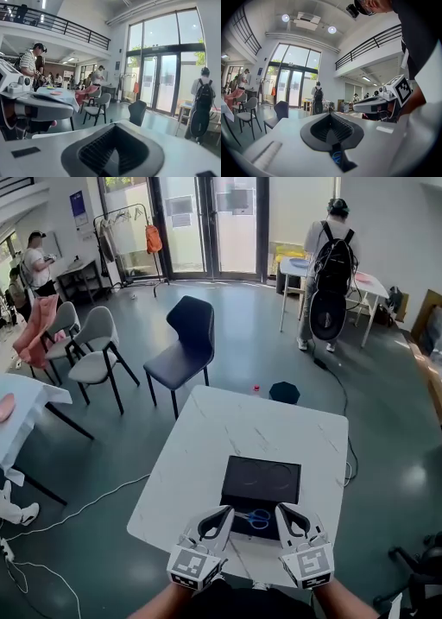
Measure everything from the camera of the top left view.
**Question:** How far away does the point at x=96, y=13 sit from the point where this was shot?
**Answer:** around 385.6 centimetres

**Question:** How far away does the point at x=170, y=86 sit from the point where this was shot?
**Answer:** around 279.0 centimetres

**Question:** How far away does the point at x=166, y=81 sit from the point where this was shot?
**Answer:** around 290.0 centimetres

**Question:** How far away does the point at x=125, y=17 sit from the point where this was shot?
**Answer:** around 364.7 centimetres

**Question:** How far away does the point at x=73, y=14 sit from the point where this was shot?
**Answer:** around 325.1 centimetres

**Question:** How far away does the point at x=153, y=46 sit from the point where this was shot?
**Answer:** around 318.6 centimetres

